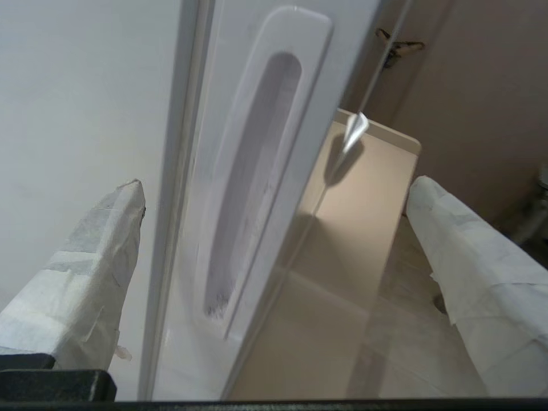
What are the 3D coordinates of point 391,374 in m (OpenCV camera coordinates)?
(0.424, 0.612, 1.367)

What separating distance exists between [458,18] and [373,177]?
1246 millimetres

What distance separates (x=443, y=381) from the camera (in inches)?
55.54

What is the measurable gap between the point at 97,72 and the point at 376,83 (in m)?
1.84

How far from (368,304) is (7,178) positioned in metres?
0.40

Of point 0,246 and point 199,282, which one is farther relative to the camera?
point 0,246

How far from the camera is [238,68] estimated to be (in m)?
0.11

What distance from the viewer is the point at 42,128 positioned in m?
0.15

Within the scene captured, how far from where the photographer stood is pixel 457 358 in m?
1.50

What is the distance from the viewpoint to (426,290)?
5.730ft

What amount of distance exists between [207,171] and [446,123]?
73.13 inches

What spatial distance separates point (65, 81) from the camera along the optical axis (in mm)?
137

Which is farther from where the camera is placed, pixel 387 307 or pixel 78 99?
pixel 387 307

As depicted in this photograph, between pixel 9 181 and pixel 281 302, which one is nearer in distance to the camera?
pixel 9 181

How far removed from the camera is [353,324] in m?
0.43

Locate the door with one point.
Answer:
(246,171)

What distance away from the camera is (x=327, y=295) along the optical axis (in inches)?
17.97

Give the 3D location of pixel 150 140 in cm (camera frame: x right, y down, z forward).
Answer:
(-4.6, -2.5, 13.7)
